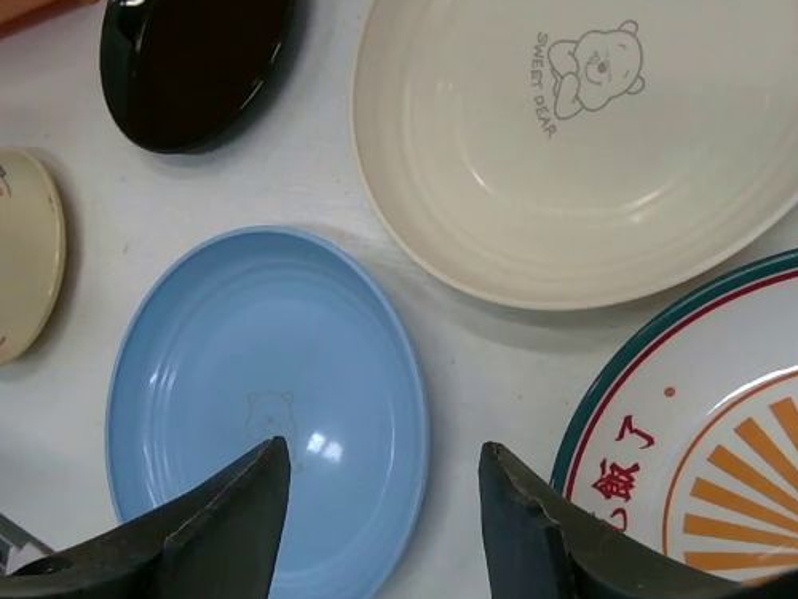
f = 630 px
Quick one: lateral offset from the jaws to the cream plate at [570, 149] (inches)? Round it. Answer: Right: 3 inches
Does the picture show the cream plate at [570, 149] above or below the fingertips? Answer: Above
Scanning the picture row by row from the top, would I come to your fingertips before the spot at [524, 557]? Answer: Yes
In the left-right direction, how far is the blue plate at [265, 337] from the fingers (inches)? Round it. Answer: Left: 3 inches
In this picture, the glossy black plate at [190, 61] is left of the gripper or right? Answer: Left
